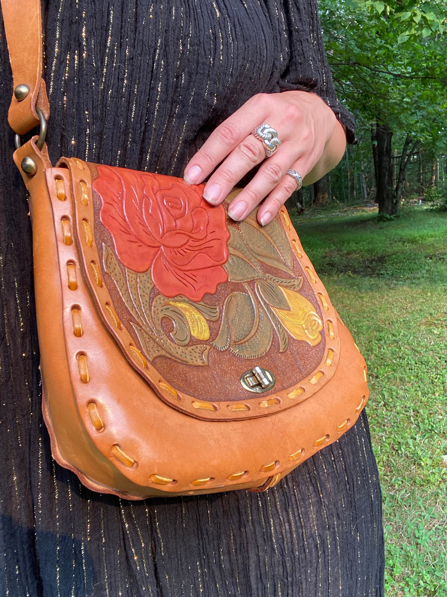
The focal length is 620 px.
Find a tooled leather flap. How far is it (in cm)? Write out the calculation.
Location: (201, 294)
Opposite edges: (60, 163), (313, 392)
Apparent span = √((313 - 60)² + (392 - 163)²) = 341 px
Actual span ≈ 26.5 cm
Distance = focal length · actual span / apparent span = 620 · 26.5 / 341 = 48.2 cm
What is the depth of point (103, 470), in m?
0.40
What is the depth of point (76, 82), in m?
0.45
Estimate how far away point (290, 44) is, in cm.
58.8
